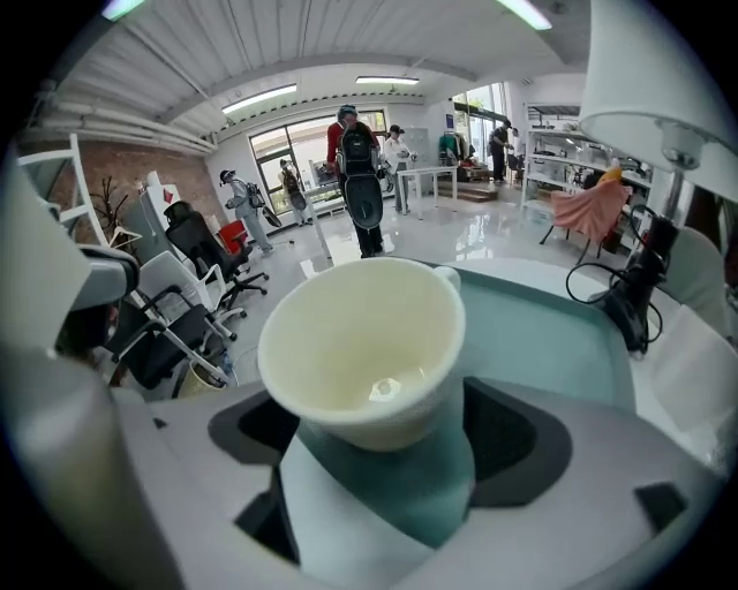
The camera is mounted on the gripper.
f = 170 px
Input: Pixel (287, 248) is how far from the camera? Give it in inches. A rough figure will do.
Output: 106 in
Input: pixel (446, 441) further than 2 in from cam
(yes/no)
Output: yes
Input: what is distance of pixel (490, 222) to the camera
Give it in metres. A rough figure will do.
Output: 2.02 m
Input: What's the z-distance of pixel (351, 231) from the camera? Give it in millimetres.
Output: 2631 mm
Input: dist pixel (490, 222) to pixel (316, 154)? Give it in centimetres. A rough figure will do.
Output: 394 cm
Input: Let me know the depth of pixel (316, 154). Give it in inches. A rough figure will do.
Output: 132 in
